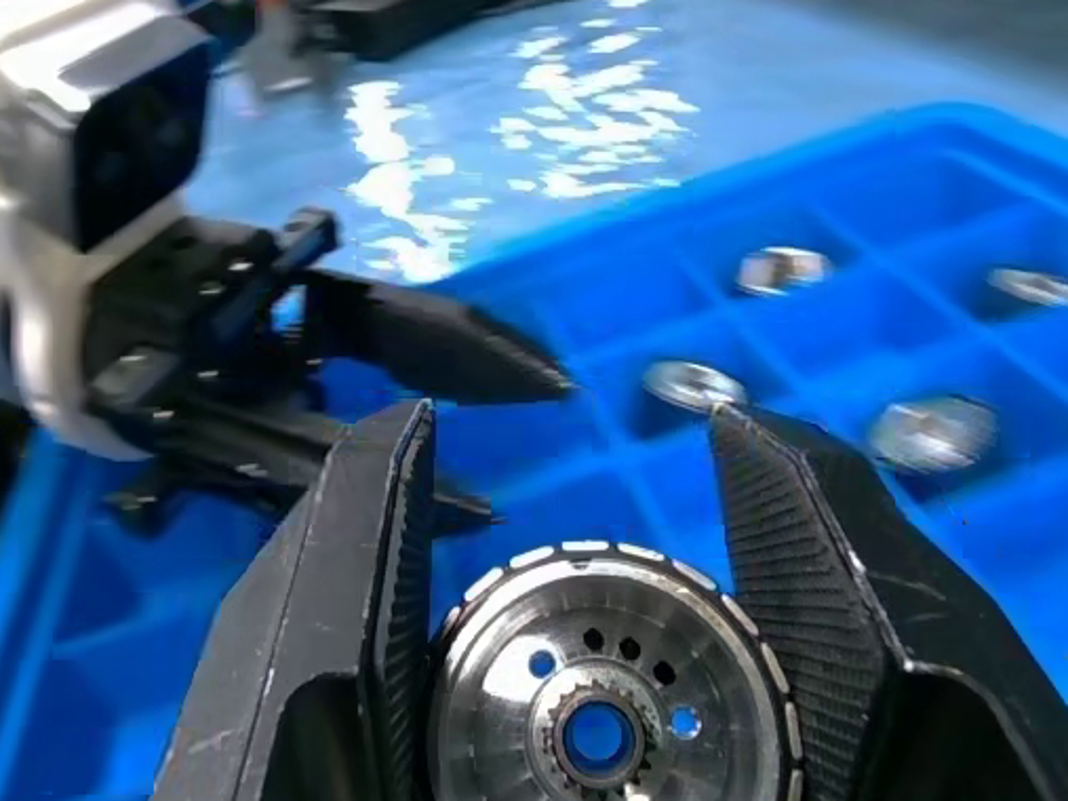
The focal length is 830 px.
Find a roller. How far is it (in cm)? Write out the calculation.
Position in the image: (601, 732)
Opposite edges: (430, 701), (790, 701)
Apparent size = 790 - 430 = 360 px
True size: about 3.4 cm
Distance from the camera = focal length * true size / apparent size = 830 * 3.4 / 360 = 7.8 cm
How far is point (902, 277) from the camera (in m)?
0.255
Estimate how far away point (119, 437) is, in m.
0.177
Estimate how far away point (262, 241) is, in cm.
19.6
